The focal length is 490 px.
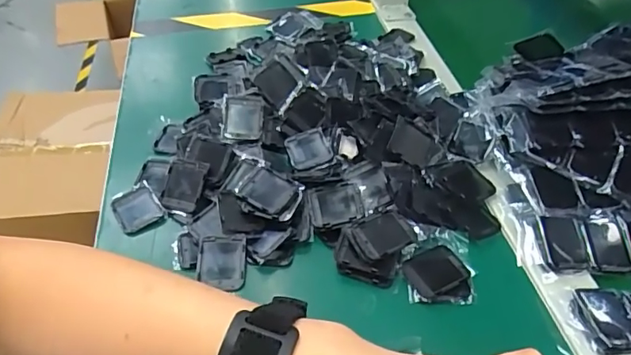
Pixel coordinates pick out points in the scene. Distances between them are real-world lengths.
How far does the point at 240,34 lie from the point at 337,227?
324 millimetres

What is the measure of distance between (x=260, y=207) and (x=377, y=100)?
16.2 cm

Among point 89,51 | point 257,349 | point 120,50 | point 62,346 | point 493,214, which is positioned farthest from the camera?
point 89,51

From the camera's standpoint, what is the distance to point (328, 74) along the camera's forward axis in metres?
0.448

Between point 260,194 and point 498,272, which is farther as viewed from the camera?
point 260,194

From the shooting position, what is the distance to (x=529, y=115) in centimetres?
39.8

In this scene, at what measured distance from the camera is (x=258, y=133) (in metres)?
0.416

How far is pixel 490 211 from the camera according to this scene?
37.8cm

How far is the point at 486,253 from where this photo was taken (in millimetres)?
351

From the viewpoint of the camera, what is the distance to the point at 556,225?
13.71 inches

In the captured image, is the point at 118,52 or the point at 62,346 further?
the point at 118,52

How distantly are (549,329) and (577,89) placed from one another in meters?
0.192

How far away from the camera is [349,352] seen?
0.248 metres

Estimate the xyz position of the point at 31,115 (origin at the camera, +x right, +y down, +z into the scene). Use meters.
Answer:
(-0.678, -0.149, 1.171)

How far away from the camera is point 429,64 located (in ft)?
1.692

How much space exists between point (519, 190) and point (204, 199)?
0.818 ft

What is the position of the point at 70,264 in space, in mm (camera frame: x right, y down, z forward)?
(-137, 49, 275)

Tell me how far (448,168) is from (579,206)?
100 millimetres

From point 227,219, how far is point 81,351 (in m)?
0.129

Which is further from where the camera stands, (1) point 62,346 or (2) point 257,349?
(1) point 62,346

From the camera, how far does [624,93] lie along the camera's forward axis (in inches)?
15.46

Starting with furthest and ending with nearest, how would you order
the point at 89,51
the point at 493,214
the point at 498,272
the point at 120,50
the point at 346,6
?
the point at 89,51
the point at 120,50
the point at 346,6
the point at 493,214
the point at 498,272

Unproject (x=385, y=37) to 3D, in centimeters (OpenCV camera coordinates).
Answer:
(8.1, -16.2, 56.7)
